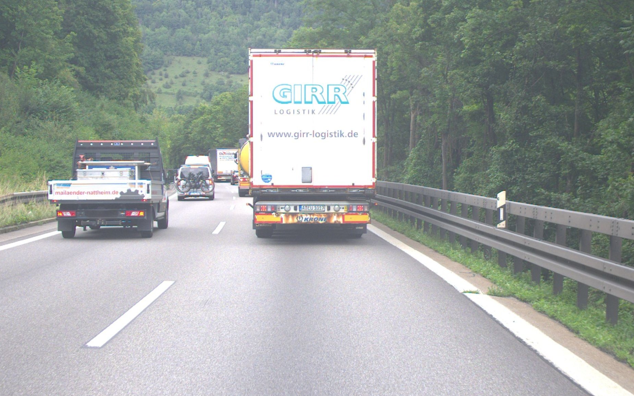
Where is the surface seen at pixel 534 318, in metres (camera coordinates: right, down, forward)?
(2.35, 1.30, 12.68)

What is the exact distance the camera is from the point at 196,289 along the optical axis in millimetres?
14896

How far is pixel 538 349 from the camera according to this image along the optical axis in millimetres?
10283

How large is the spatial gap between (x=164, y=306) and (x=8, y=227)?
1554 cm

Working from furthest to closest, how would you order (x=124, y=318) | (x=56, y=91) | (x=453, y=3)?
1. (x=56, y=91)
2. (x=453, y=3)
3. (x=124, y=318)

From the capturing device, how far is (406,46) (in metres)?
56.3

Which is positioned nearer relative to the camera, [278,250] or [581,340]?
[581,340]

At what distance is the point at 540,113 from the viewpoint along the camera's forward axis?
3636cm

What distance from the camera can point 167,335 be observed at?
425 inches

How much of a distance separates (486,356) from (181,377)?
2.71 meters

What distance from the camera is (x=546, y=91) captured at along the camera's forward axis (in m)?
37.4

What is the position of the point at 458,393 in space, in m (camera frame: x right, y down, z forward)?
(0.98, 1.34, 8.06)

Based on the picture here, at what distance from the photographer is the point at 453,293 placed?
1484cm

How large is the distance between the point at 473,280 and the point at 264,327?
5.63 metres

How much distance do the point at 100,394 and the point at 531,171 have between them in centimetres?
2932

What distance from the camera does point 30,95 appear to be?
69.4 meters

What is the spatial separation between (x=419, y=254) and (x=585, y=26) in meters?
12.0

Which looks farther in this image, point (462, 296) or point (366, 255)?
point (366, 255)

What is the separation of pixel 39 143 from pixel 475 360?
5266 centimetres

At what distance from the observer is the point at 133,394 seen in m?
7.97

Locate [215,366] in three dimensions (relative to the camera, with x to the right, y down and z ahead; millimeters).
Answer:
(-782, 1296, 9054)

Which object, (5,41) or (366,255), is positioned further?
(5,41)

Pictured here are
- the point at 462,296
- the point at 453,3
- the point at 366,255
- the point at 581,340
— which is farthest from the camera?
the point at 453,3
